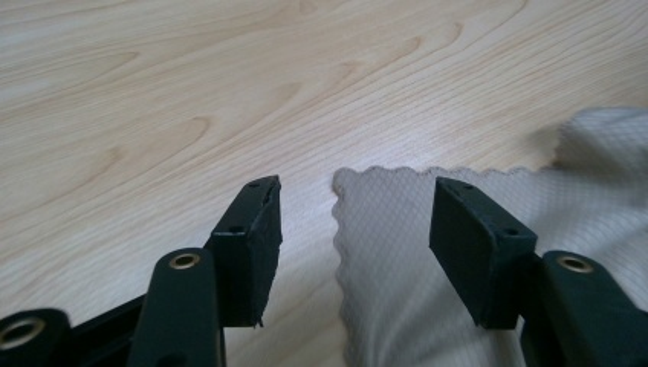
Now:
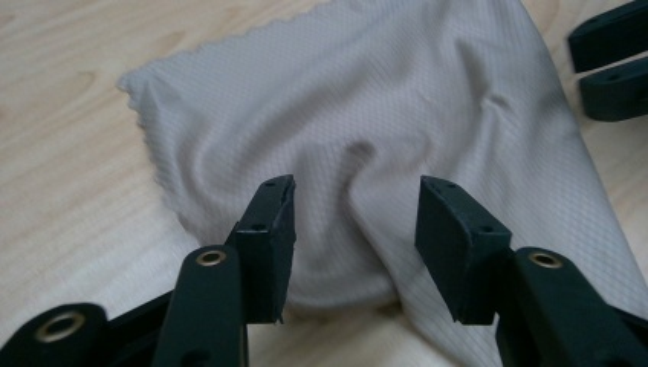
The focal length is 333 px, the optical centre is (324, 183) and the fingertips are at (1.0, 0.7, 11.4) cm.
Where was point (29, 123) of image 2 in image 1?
[144, 167]
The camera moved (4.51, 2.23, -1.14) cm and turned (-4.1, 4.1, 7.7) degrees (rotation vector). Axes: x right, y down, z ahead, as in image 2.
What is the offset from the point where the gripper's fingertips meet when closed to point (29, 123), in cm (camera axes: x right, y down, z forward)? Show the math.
In image 1: (144, 167)
Lens distortion: small
Corrected for the turn = (144, 167) rotated by (4.1, -4.1, -7.7) degrees = (109, 169)
Disparity in x = 109 - 29 = 80 px
Pixels from centre = 109 - 324 = -215 px
Depth = (focal length * move right - pixels from centre * move ahead) / disparity = (333 * 4.51 - (-215) * (-1.14)) / 80 = (1501.83 - 245.1) / 80 = 1256.73 / 80 = 15.7 cm
Right of the camera = (x - centre x) * depth / focal length = (29 - 324) * 15.7 / 333 = -13.9 cm
Down from the camera = (y - centre y) * depth / focal length = (123 - 183) * 15.7 / 333 = -2.8 cm
Offset = (right, down, depth) - fingertips = (-13.9, -2.8, 15.7) - (1.0, 0.7, 11.4) = (-14.9, -3.5, 4.3) cm
Between the fingers? no
